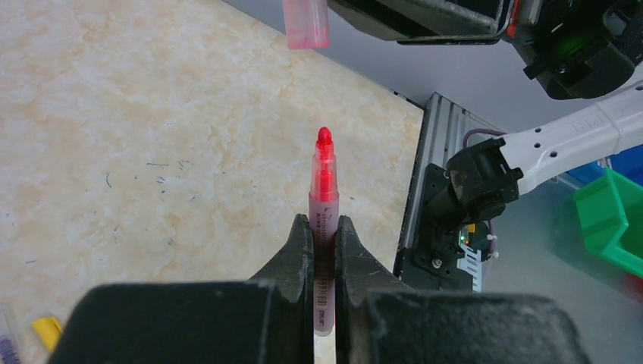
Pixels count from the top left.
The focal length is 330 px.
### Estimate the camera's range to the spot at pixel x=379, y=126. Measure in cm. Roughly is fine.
59 cm.

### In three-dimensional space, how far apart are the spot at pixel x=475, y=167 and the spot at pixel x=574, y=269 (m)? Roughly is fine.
0.34 m.

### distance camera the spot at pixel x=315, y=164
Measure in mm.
110 mm.

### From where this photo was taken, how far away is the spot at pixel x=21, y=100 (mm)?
381 mm.

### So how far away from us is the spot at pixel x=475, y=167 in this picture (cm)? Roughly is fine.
40 cm.

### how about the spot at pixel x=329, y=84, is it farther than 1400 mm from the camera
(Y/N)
N.

